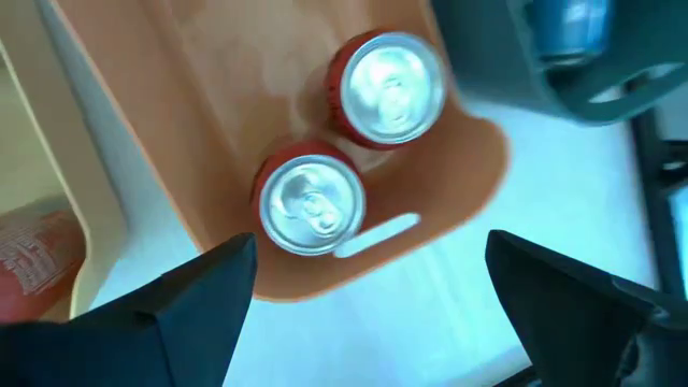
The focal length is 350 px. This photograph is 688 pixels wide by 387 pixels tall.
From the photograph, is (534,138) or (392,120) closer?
(392,120)

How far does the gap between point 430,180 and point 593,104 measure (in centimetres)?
11.9

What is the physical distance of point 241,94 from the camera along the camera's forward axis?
27.3 centimetres

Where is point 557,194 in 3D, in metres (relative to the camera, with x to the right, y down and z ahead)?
(0.216, -0.001, 0.354)

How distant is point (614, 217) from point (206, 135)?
415mm

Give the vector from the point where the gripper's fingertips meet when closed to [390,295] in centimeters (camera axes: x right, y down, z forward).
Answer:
(3.4, 7.9, 23.2)

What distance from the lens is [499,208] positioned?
1.130 feet

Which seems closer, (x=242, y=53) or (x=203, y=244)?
(x=203, y=244)

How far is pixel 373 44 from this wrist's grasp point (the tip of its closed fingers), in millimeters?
106

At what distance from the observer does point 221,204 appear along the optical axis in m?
0.231

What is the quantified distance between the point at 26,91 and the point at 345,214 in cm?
18.3

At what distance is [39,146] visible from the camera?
0.833 feet

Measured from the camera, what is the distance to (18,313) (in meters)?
0.173

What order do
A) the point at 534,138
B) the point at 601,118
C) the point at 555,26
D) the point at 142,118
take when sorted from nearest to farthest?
the point at 142,118, the point at 601,118, the point at 555,26, the point at 534,138

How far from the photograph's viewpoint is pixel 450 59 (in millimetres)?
302

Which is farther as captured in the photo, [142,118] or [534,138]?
[534,138]

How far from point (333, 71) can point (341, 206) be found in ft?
0.233

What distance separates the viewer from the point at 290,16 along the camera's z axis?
0.268 meters

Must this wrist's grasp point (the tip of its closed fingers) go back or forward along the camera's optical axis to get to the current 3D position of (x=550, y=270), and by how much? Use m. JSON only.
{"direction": "back", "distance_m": 0.027}

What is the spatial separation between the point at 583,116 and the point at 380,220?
0.466ft

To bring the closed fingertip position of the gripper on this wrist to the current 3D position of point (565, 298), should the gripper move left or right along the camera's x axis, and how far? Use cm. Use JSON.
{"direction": "right", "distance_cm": 3.8}

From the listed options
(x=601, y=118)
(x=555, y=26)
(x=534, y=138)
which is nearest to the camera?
(x=601, y=118)

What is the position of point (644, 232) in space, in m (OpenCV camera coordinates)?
(0.334, 0.042, 0.386)

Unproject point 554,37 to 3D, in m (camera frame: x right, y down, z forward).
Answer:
(0.151, -0.114, 0.249)

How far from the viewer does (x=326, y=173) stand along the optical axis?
17.7cm

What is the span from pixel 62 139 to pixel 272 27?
0.524 ft

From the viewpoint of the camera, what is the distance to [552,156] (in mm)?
343
